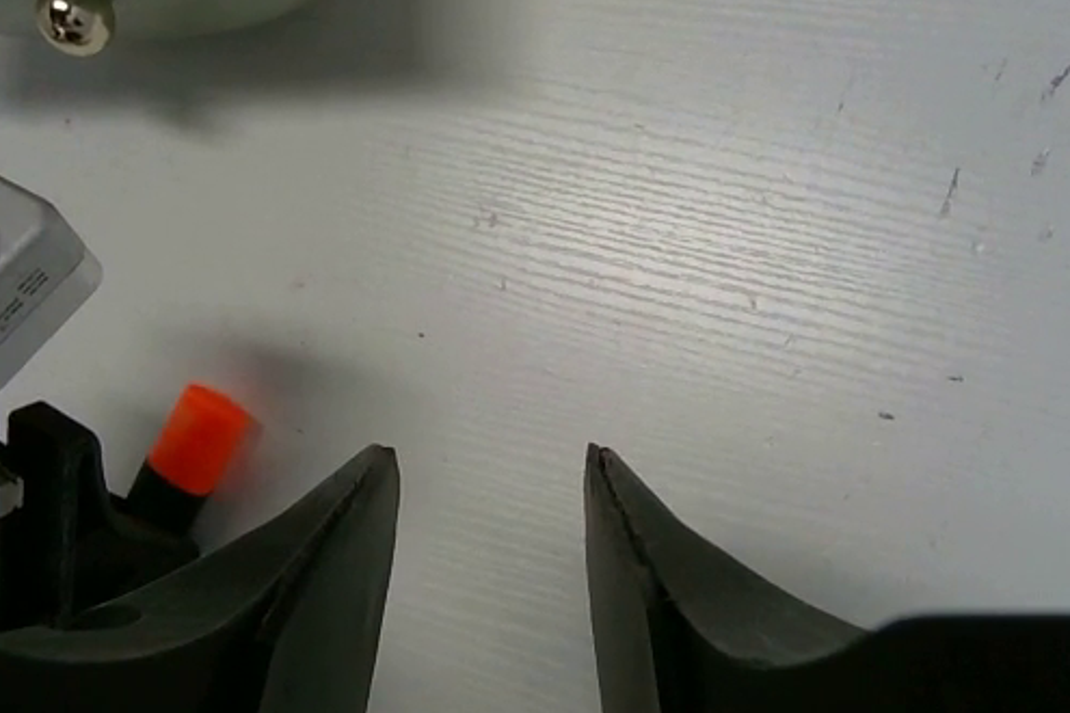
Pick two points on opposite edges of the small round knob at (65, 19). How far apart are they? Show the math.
Real size ≈ 2.3 cm
Edge pixels: (37, 19), (113, 19)
Size in the image = 113 - 37 = 76 px
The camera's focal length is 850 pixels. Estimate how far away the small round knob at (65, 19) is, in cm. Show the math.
Depth = focal length × real size / size in the image = 850 × 2.3 / 76 = 25.7 cm
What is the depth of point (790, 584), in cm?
25.5
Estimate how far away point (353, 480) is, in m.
0.123
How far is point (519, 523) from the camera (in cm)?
27.9
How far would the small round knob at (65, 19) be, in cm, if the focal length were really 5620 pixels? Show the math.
Depth = focal length × real size / size in the image = 5620 × 2.3 / 76 = 170.1 cm
